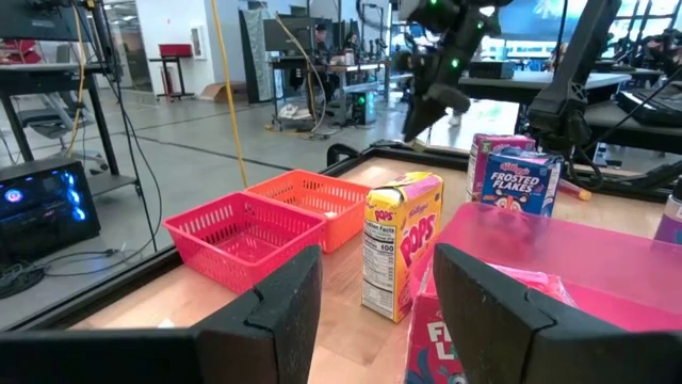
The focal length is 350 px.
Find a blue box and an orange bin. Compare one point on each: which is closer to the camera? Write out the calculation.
Blue box: at (522, 172), depth: about 38.7 cm
Orange bin: at (333, 197), depth: about 50.4 cm
Depths: 38.7 < 50.4
Closer: blue box
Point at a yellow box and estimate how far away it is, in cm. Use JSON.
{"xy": [403, 207], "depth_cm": 27.6}
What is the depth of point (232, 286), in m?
0.342
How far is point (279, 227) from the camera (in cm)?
42.1
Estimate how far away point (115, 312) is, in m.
0.326
